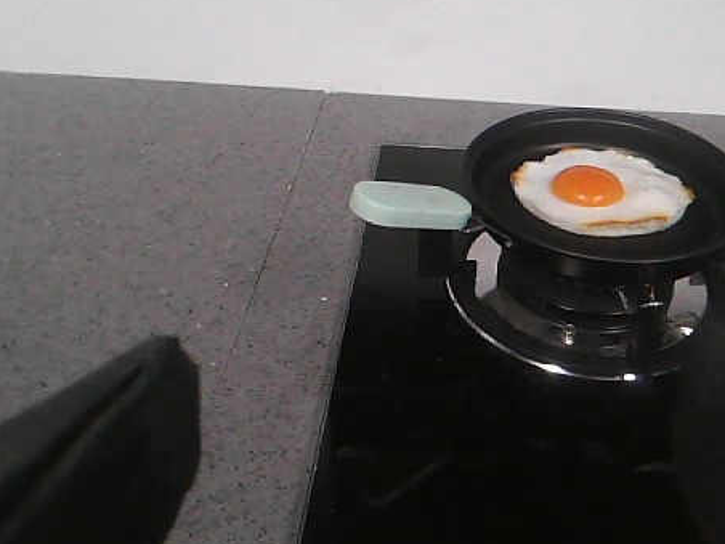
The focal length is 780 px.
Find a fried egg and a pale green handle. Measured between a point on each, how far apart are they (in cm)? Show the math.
Fried egg: at (599, 193), depth ≈ 45.5 cm
Pale green handle: at (385, 202), depth ≈ 36.6 cm
Gap in the image plane ≈ 11.5 cm
Depth gap = 45.5 − 36.6 = 8.9 cm
Straight-line distance = √(gap in the image plane² + depth gap²) = √(11.5² + 8.9²) = 14.5 cm
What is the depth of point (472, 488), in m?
0.375
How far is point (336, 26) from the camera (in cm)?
68.8
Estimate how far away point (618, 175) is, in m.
0.476
